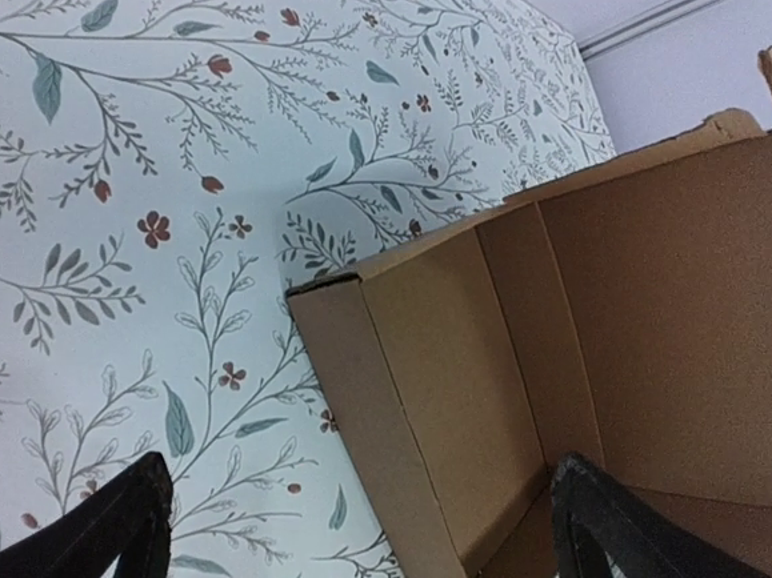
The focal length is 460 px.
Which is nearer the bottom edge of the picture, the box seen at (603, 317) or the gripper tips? the gripper tips
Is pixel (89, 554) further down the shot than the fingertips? yes
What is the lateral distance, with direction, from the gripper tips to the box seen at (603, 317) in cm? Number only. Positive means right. +16.8
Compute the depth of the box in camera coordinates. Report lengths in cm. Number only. 28.4
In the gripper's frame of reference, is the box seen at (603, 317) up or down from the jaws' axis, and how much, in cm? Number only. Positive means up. -7.4
